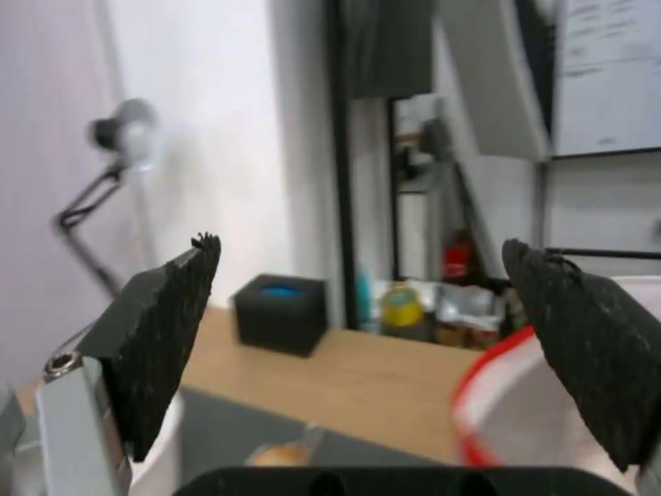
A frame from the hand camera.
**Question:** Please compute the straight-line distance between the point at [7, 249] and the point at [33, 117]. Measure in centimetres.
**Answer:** 27.3 centimetres

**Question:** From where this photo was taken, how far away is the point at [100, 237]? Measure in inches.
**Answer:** 29.7 inches

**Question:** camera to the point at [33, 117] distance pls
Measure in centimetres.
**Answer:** 70.4 centimetres

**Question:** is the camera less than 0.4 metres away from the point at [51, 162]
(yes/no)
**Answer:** no

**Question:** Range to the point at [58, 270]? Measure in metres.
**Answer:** 0.790 metres

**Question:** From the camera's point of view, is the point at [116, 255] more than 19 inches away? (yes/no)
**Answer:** yes

